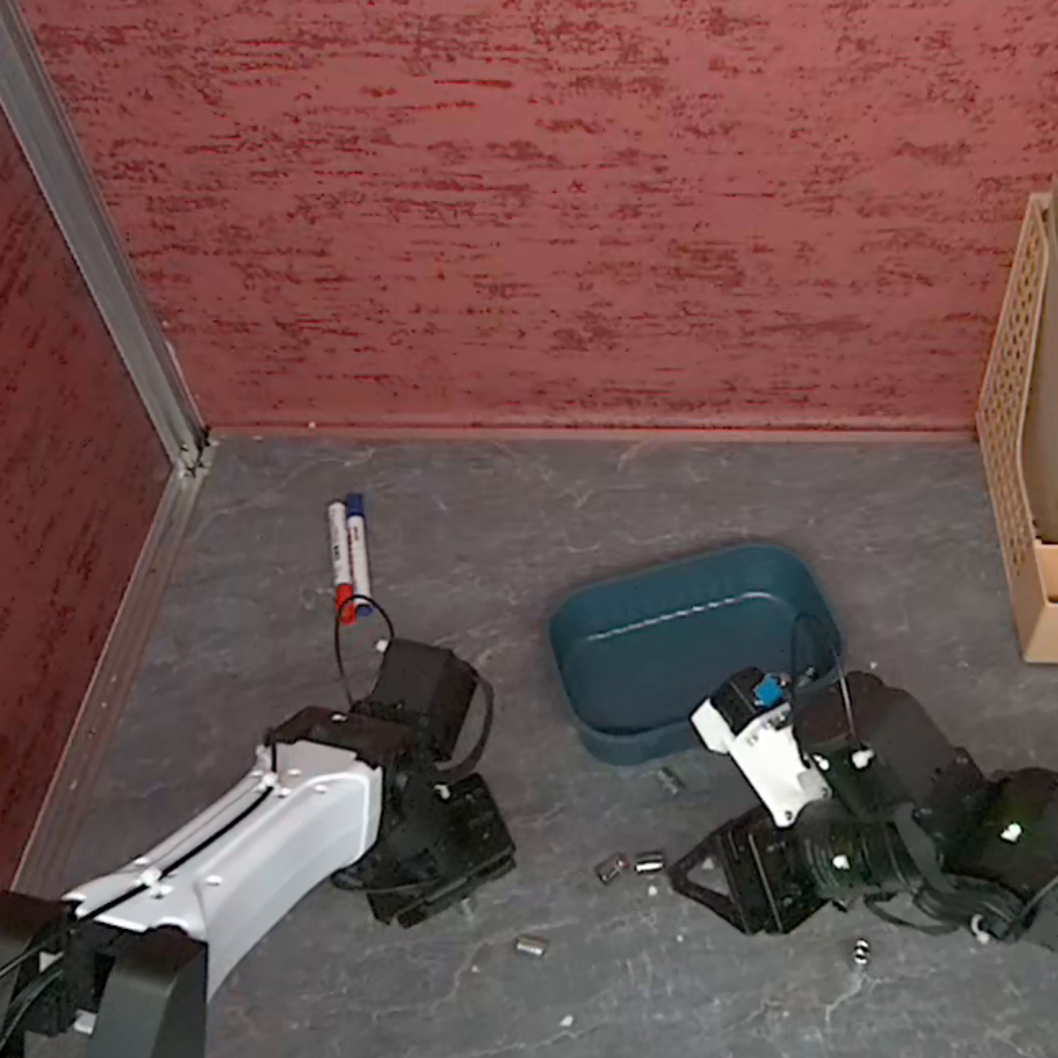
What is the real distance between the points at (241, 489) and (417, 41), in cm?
48.6
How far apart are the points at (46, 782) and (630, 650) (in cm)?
51.7
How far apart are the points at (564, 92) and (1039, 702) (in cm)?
65.3
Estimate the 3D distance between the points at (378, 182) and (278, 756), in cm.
60.0
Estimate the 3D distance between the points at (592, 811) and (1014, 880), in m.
0.47
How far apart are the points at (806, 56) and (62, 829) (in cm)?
88.3
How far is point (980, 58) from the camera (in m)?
0.95
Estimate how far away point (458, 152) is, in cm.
101.4
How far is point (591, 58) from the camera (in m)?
0.94
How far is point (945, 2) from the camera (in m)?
0.91
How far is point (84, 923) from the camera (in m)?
0.47
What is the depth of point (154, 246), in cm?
109.4
